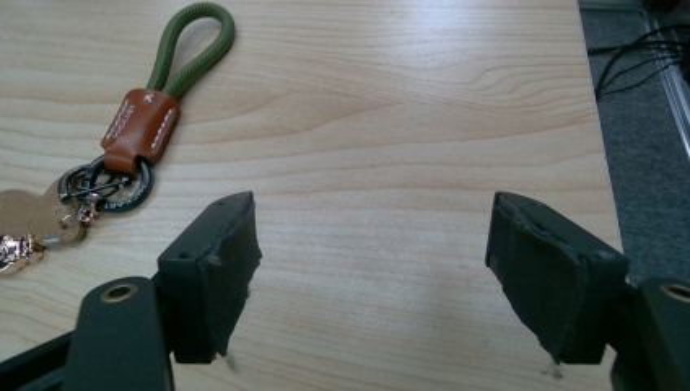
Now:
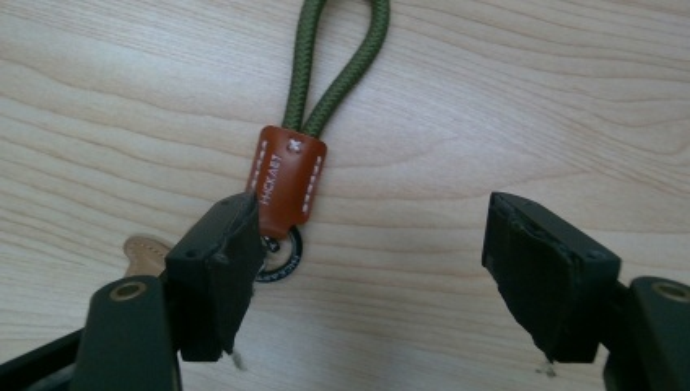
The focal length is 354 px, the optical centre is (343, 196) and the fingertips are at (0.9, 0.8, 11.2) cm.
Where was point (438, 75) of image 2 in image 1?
[273, 59]
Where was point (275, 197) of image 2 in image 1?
[127, 134]
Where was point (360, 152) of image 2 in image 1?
[210, 111]
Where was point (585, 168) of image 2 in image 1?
[399, 100]
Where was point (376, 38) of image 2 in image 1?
[225, 41]
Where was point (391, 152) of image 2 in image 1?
[235, 108]
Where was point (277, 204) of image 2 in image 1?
[128, 140]
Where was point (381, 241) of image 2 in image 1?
[224, 173]
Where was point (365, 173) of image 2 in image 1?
[213, 125]
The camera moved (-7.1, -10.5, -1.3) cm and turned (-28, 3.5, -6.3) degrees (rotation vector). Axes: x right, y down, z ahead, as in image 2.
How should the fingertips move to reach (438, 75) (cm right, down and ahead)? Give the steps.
Same point in image 1: (273, 59)
Lens distortion: small
Corrected for the turn = (273, 59) rotated by (28, -3.5, 6.3) degrees = (249, -233)
Disparity in y = -233 - 75 = -308 px
Pixels from centre = -233 - 196 = -429 px
Depth = (focal length · move down - pixels from centre · move ahead) / disparity = (354 · (-10.5) - (-429) · (-1.3)) / (-308) = (-3717 - 557.7) / (-308) = -4274.7 / (-308) = 13.9 cm
Right of the camera = (x - centre x) · depth / focal length = (438 - 343) · 13.9 / 354 = 3.7 cm
Down from the camera = (y - centre y) · depth / focal length = (75 - 196) · 13.9 / 354 = -4.8 cm
From the fingertips = (right, down, depth) - fingertips = (3.7, -4.8, 13.9) - (0.9, 0.8, 11.2) = (2.8, -5.6, 2.7) cm
Between the fingers? no
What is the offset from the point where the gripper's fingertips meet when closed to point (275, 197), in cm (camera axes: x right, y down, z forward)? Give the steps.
Same point in image 1: (127, 134)
Lens distortion: small
Corrected for the turn = (127, 134) rotated by (28, -3.5, 6.3) degrees = (51, -126)
Disparity in y = -126 - 197 = -323 px
Pixels from centre = -126 - 196 = -322 px
Depth = (focal length · move down - pixels from centre · move ahead) / disparity = (354 · (-10.5) - (-322) · (-1.3)) / (-323) = (-3717 - 418.6) / (-323) = -4135.6 / (-323) = 12.8 cm
Right of the camera = (x - centre x) · depth / focal length = (275 - 343) · 12.8 / 354 = -2.5 cm
Down from the camera = (y - centre y) · depth / focal length = (197 - 196) · 12.8 / 354 = 0.0 cm
From the fingertips = (right, down, depth) - fingertips = (-2.5, 0.0, 12.8) - (0.9, 0.8, 11.2) = (-3.4, -0.8, 1.6) cm
Between the fingers? no
